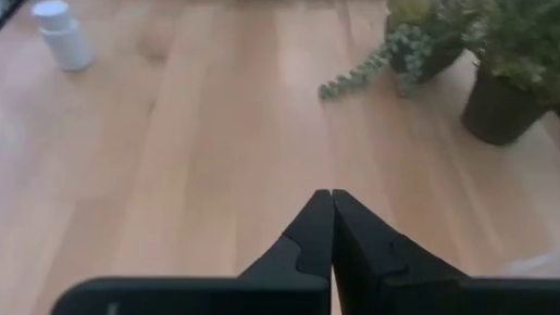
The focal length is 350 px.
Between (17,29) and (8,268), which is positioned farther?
(17,29)

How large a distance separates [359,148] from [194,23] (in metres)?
0.313

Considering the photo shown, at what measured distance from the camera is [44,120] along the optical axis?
380 mm

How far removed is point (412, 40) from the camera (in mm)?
391

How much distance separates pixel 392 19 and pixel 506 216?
0.256m

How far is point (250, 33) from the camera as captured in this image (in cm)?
50.3

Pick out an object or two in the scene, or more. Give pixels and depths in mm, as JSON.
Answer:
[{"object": "upright bottle", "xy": [62, 33], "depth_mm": 402}, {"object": "potted plant", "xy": [540, 37], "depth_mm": 250}]

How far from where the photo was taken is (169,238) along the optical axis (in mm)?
298

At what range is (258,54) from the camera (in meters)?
0.468

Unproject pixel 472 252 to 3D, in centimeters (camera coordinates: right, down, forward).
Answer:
(16.6, 8.2, 29.6)

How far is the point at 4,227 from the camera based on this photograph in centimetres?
30.0

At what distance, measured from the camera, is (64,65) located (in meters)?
0.431

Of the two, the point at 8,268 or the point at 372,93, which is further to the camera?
the point at 372,93

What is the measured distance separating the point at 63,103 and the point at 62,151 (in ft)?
0.239

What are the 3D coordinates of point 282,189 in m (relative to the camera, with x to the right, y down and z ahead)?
(0.003, 0.030, 0.332)

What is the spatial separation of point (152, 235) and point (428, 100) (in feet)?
1.110

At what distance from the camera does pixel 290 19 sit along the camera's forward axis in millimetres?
531
